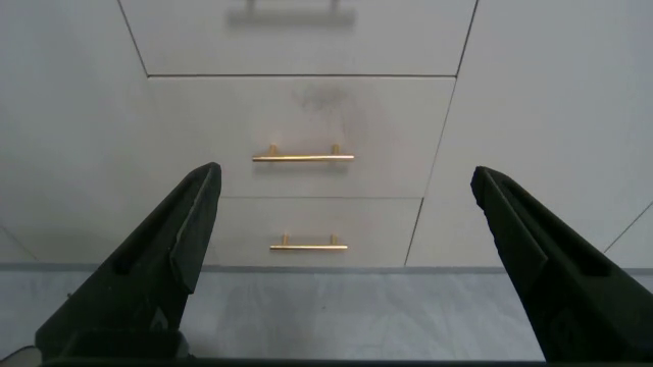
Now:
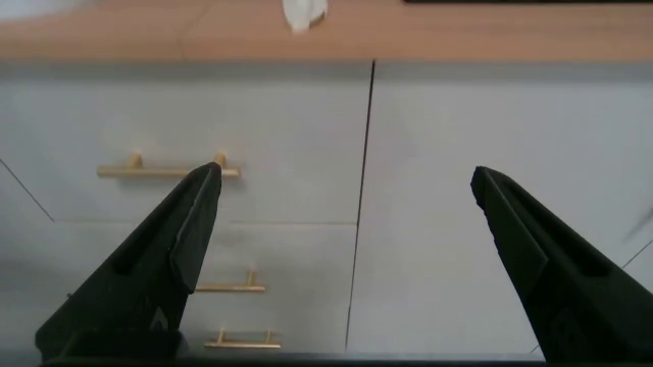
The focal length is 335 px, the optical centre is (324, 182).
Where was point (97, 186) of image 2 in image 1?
[197, 14]
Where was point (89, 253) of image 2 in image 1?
[164, 124]
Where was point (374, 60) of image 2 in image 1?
out of view
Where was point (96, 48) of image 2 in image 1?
out of view
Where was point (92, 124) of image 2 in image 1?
out of view
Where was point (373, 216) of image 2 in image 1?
[480, 73]
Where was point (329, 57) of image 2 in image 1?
out of view
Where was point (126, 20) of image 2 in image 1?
out of view
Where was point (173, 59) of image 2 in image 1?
out of view
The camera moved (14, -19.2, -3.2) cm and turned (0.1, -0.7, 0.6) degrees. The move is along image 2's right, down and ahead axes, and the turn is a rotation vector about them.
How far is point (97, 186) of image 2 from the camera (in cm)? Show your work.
Match in image 1: (197, 14)
Lens distortion: small
With the camera's turn undone = (197, 14) rotated by (-0.1, 0.7, -0.6) degrees = (200, 17)
Shift in y = 17 - 186 = -169 px
Pixels from centre = 17 - 182 = -165 px
Depth = (focal length * move down - pixels from centre * move ahead) / shift = (335 * (-19.2) - (-165) * (-3.2)) / (-169) = (-6432 - 528) / (-169) = -6960 / (-169) = 41.2 cm
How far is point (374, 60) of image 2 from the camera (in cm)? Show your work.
Match in image 1: out of view, so can't triangulate
Depth by eye ~ 29.6 cm
